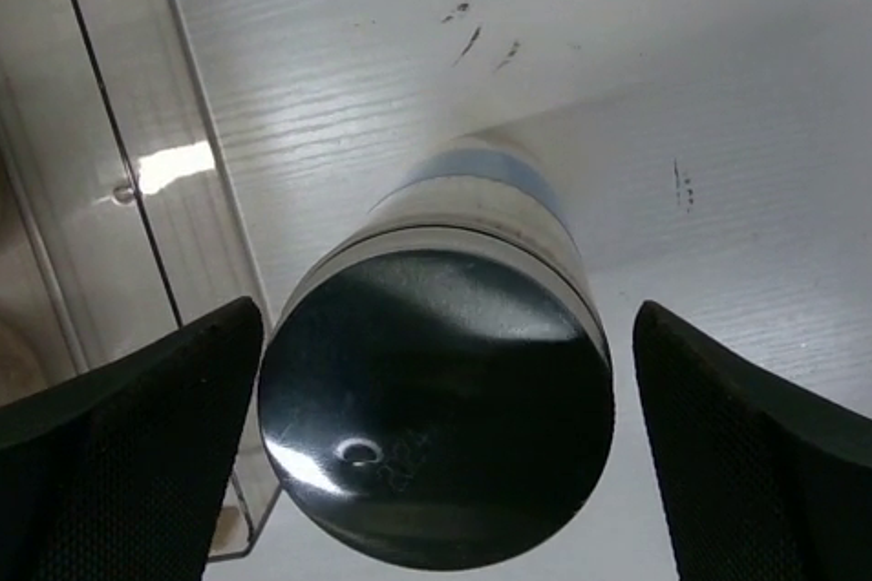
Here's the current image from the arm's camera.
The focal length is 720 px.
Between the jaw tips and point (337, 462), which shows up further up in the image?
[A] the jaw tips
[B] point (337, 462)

A

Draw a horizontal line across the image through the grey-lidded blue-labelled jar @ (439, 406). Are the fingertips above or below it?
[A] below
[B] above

B

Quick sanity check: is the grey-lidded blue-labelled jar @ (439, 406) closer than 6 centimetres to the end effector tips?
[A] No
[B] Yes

B

